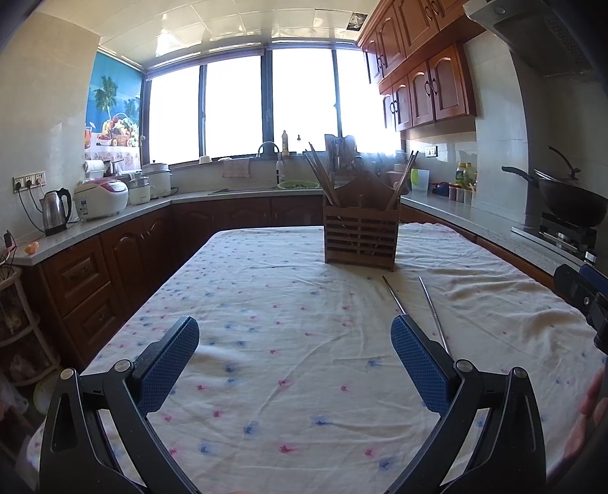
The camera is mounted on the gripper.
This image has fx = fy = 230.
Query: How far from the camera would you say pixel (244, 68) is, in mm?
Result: About 1765 millimetres.
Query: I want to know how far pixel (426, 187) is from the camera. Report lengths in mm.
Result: About 1272 millimetres.
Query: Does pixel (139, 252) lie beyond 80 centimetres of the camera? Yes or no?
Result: Yes.
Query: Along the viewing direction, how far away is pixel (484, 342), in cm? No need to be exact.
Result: About 20 centimetres.
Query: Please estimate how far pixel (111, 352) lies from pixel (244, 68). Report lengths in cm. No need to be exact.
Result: About 247 centimetres.
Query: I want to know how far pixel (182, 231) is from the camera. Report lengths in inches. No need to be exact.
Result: About 60 inches.
